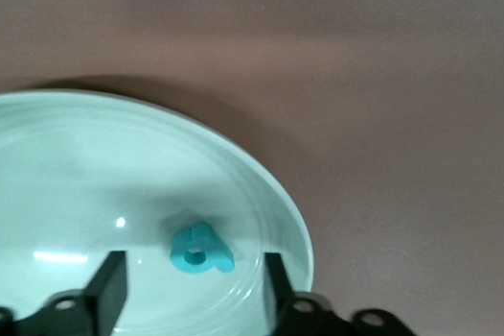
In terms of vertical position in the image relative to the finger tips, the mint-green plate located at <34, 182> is further up.
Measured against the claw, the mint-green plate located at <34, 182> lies left.
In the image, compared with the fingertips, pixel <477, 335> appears lower.
